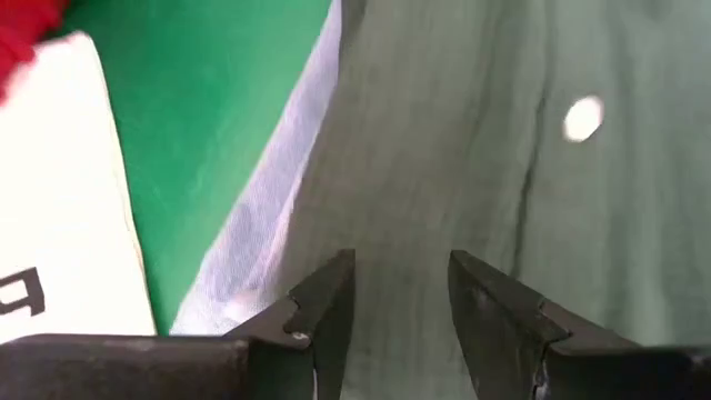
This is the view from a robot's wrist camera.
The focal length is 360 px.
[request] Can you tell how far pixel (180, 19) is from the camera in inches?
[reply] 10.1
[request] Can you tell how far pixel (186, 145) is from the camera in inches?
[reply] 8.8
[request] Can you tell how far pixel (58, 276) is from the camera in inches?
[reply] 7.6
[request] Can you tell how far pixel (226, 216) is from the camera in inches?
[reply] 8.3
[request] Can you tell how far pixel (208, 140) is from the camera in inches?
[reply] 8.9
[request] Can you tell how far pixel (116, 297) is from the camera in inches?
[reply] 7.5
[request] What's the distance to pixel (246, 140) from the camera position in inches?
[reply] 8.9
